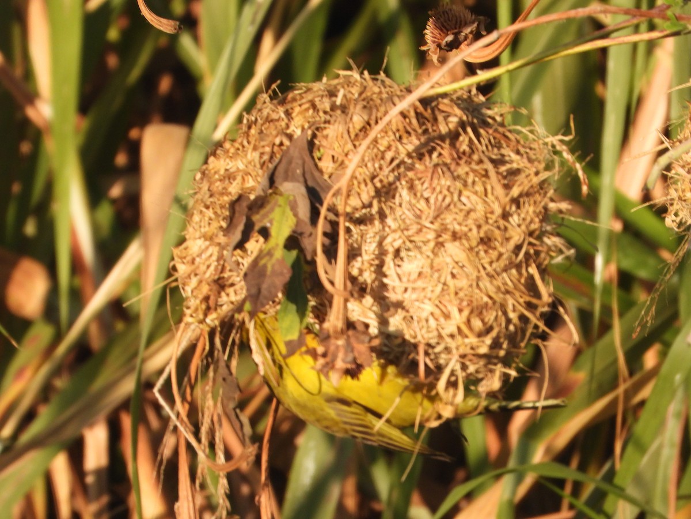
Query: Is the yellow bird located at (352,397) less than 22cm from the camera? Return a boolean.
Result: False
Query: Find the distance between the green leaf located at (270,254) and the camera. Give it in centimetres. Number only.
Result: 40.4
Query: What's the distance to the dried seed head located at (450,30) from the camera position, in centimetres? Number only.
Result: 40.9
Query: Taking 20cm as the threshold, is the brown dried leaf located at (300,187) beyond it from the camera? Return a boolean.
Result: True
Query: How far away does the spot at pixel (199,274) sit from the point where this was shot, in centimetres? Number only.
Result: 46.1
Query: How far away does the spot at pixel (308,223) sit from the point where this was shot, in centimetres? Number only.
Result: 40.6
